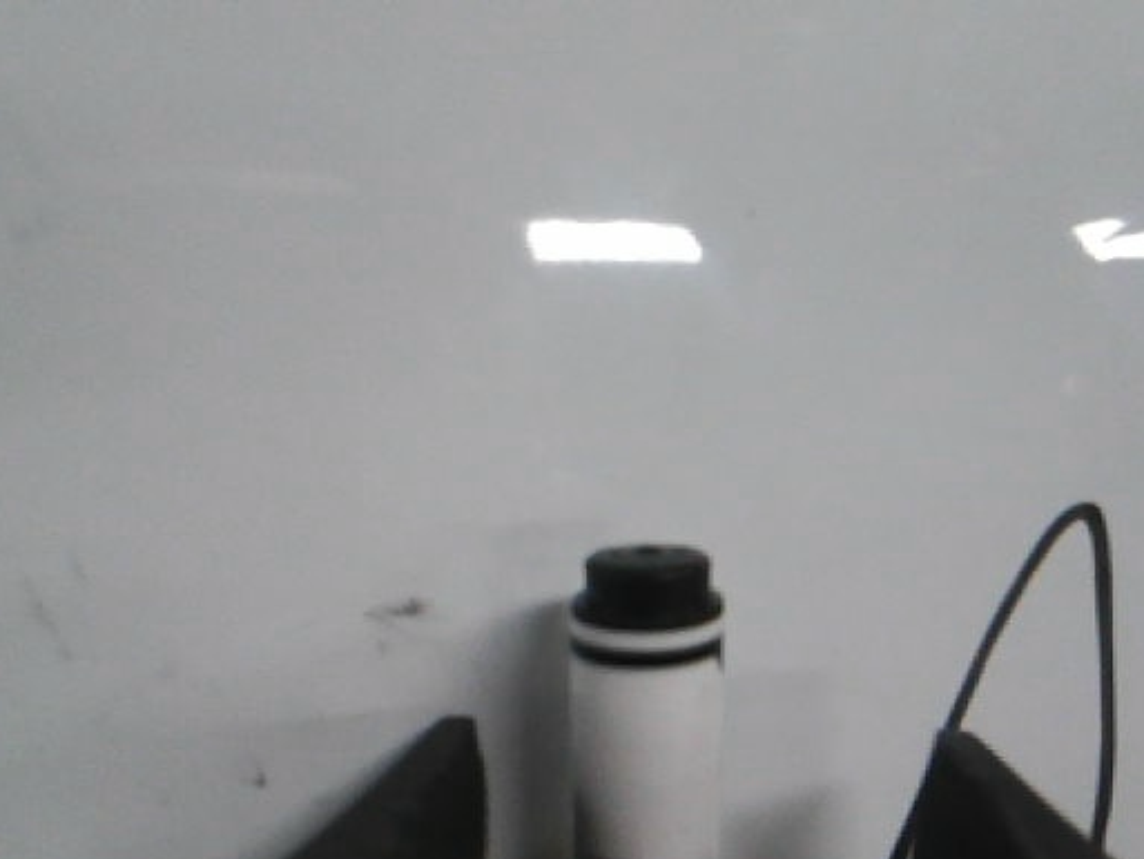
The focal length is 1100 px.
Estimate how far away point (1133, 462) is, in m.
0.149
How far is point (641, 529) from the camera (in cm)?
12.7
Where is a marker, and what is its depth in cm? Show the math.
Location: (645, 614)
Edges: (576, 807), (719, 807)
Apparent size = 719 − 576 = 143 px
Actual size ≈ 1.5 cm
Depth = focal length × actual size / apparent size = 1100 × 1.5 / 143 = 11.5 cm
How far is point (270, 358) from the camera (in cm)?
10.9
